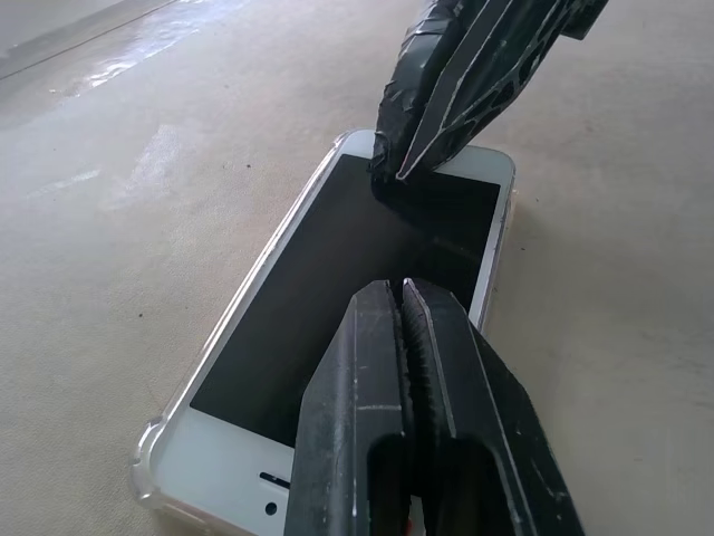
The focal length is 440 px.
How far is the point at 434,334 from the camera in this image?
0.07m

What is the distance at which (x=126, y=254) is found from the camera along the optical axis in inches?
4.88

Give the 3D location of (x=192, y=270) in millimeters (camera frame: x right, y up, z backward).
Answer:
(-45, 0, -121)

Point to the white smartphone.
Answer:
(336, 279)

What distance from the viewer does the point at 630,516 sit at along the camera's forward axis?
0.268 ft

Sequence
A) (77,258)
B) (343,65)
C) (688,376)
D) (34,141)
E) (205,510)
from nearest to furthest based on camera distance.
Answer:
(205,510) < (688,376) < (77,258) < (34,141) < (343,65)

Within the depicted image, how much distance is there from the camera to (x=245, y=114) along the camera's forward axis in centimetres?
16.4

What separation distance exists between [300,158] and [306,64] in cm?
6.1

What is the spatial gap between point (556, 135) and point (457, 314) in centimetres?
11.4

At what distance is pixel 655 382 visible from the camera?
100mm

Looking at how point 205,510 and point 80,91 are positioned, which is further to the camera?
point 80,91

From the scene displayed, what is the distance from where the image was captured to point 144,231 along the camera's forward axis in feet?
0.42

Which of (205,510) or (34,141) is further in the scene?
(34,141)

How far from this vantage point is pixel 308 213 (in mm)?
132

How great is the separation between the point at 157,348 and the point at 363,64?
0.14 metres

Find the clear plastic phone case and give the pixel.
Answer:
(145, 467)

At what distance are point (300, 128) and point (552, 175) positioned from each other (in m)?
0.09

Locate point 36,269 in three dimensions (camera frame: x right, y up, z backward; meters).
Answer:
(-0.089, 0.000, -0.120)

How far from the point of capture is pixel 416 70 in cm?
11.1
